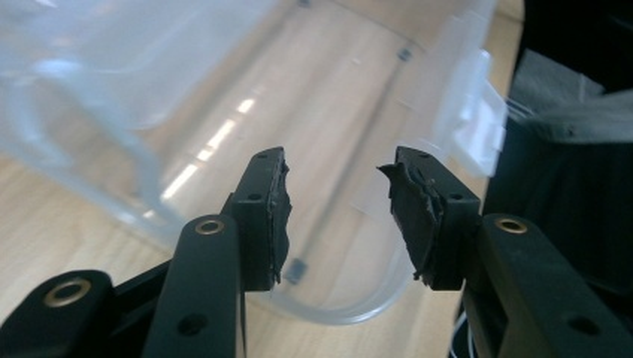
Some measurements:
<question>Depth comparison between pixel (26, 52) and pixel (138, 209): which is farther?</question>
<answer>pixel (26, 52)</answer>
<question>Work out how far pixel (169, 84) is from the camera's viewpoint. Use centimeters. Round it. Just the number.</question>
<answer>26</answer>
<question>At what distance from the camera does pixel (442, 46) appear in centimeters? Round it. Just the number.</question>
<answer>36</answer>
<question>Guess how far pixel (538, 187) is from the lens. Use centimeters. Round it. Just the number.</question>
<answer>31</answer>
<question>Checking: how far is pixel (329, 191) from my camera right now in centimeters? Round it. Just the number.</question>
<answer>25</answer>
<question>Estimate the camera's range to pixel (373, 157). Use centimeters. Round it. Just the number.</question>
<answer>27</answer>
